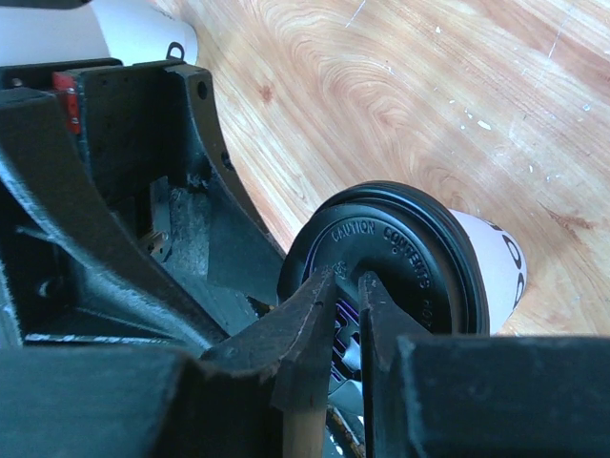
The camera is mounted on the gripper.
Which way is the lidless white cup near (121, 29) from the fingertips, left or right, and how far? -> left 202 mm
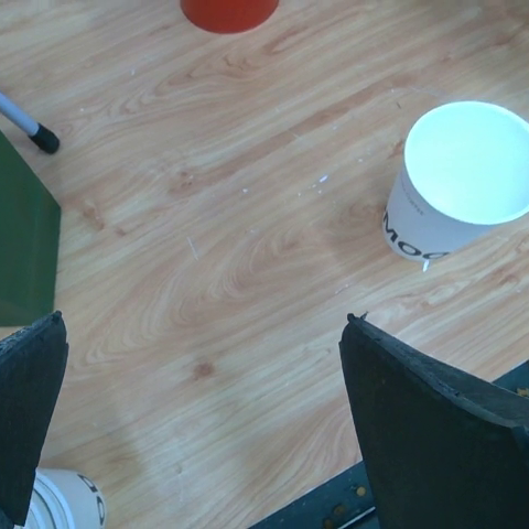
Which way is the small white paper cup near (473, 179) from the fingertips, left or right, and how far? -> right 169 mm
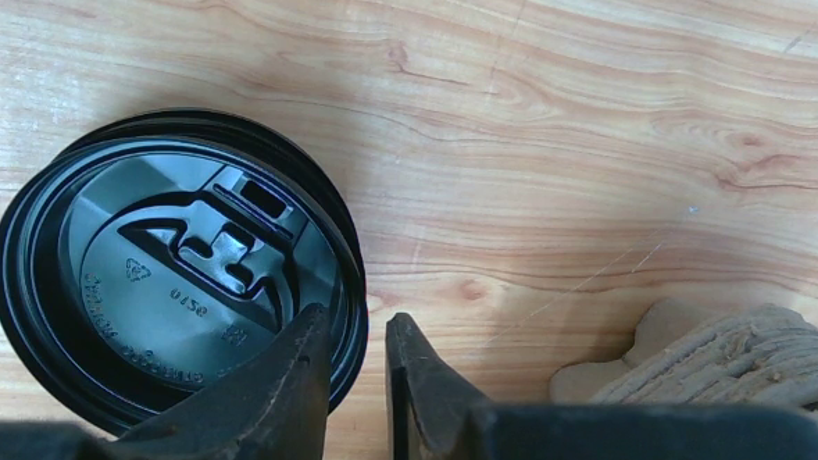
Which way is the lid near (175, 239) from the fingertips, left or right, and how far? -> left 46 mm
